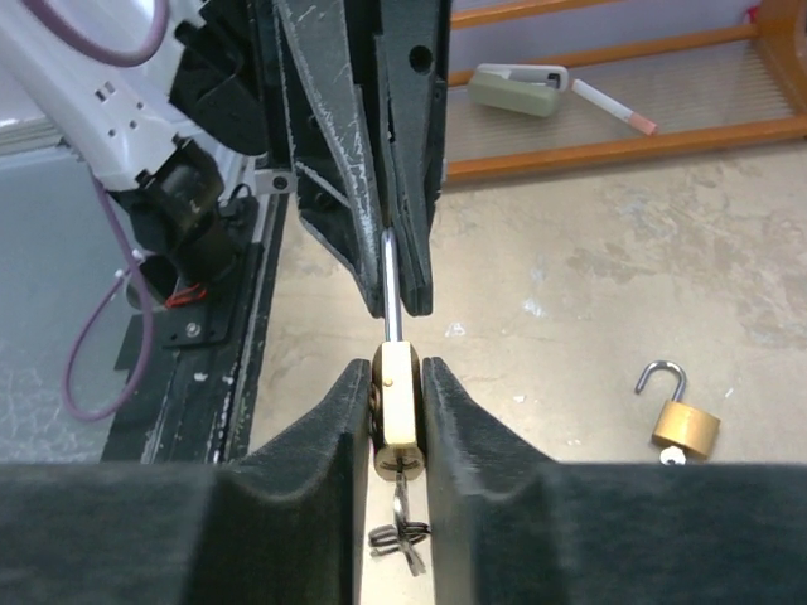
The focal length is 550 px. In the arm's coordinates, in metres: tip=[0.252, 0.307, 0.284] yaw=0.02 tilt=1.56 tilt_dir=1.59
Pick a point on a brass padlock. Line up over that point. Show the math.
Brass padlock: at (687, 427)
Spot straight below the gripper: (396, 367)
Gap right in the image ≈ 0.148 m
Gap up in the image ≈ 0.089 m (measured parallel to the ground, though from here the point appears below the landing spot)
Image right, in the arm's axes = (cos(yaw), sin(yaw)) = (cos(0.02), sin(0.02)) = (1.000, 0.020)
Image up, in the arm's axes = (-sin(yaw), cos(yaw)) = (-0.020, 1.000)
Move = gap right × image right + gap up × image up = 0.148 × (1.000, 0.020) + 0.089 × (-0.020, 1.000) = (0.146, 0.092) m
New position = tip + move = (0.252, 0.307) + (0.146, 0.092) = (0.398, 0.399) m
Distance to move = √(0.146² + 0.092²) = 0.173 m
Already lined up (within 0.02 m)? 0.173 ≥ 0.02, so no
